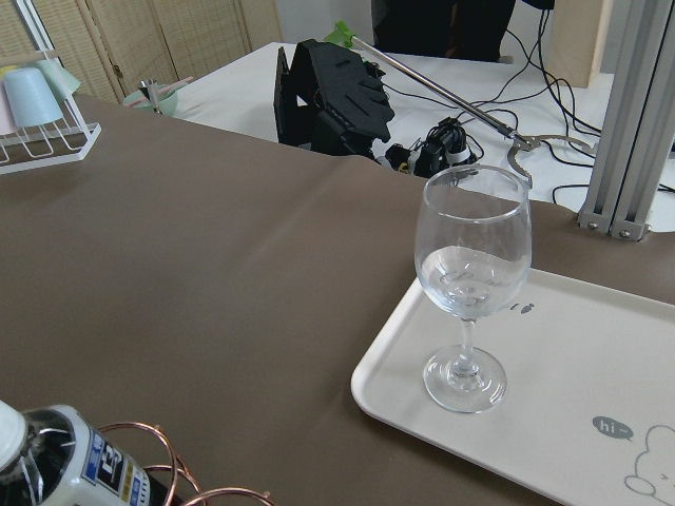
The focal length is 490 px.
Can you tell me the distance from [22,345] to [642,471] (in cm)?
59.8

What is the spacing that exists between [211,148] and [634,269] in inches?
25.79

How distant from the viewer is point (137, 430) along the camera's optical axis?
432 millimetres

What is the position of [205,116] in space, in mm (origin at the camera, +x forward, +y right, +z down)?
(1213, -332, -336)

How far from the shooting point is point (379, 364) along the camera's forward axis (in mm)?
451

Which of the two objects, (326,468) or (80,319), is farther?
(80,319)

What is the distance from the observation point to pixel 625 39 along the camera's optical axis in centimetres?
42.2

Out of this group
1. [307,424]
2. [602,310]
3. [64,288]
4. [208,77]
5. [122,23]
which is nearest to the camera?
[307,424]

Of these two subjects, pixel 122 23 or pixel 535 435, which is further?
pixel 122 23

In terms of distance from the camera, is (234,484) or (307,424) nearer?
(234,484)

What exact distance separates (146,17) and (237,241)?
1573 mm

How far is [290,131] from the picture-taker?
2.837 ft

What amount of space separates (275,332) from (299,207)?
0.724ft

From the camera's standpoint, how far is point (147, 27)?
5.962 ft

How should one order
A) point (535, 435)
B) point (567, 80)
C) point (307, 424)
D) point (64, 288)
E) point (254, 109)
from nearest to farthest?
1. point (535, 435)
2. point (307, 424)
3. point (64, 288)
4. point (567, 80)
5. point (254, 109)

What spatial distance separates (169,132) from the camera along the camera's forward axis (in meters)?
0.917

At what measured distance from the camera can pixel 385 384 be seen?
43.4 centimetres

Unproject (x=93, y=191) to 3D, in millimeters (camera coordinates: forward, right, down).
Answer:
(780, -393, -96)

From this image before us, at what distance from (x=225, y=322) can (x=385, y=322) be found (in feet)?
0.560

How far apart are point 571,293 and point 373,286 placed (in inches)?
7.79

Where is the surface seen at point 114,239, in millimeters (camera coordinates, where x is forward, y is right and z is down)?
(667, -307, -16)

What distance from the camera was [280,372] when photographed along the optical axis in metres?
0.460

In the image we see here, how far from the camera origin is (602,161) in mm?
495
